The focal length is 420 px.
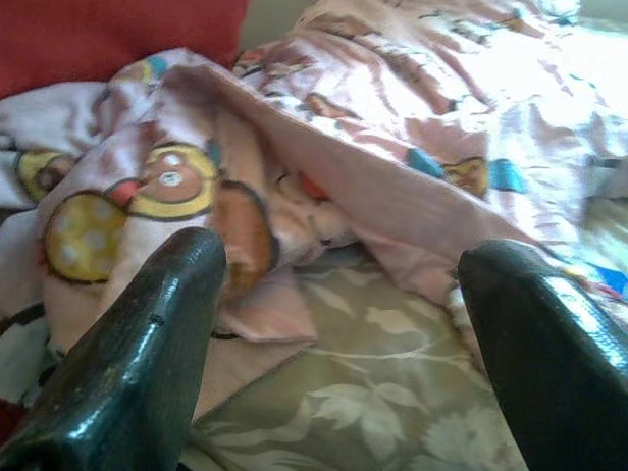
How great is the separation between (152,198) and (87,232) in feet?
0.158

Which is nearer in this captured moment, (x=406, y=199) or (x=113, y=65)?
(x=406, y=199)

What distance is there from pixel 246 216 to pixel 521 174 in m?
0.290

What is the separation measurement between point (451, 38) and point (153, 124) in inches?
30.05

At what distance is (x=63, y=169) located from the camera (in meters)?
0.320

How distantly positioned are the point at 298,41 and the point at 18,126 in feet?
1.849

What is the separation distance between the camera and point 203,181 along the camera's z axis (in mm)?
301

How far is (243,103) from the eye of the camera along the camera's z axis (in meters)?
0.344

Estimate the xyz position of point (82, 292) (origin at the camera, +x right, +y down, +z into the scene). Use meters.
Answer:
(-0.148, 0.036, 0.261)

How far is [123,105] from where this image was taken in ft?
1.227

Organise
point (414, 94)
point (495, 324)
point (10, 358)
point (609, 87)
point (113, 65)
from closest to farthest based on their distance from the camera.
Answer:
point (495, 324)
point (10, 358)
point (113, 65)
point (414, 94)
point (609, 87)

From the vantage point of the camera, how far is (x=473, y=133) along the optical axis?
1.476ft

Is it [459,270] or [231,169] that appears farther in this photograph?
[231,169]

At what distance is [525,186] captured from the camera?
408 mm

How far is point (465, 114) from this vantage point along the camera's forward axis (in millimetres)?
483

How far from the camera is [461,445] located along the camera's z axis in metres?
0.303

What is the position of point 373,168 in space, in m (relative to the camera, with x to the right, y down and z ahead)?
(0.046, -0.053, 0.323)

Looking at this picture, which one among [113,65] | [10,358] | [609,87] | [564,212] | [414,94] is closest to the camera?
[10,358]

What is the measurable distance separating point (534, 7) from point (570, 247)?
103.1cm

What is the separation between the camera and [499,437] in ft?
0.991

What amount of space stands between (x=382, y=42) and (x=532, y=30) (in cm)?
50.5

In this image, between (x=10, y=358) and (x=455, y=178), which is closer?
(x=10, y=358)

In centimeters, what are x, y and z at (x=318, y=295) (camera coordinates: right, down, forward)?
(0.3, 5.0, 34.5)
